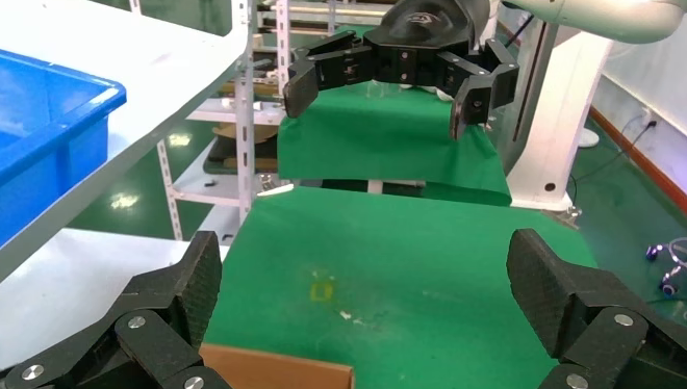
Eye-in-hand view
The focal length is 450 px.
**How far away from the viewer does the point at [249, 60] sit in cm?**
73

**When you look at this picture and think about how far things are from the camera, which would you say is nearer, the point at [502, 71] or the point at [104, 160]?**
point at [502, 71]

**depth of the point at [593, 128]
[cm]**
363

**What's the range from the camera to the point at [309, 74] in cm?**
31

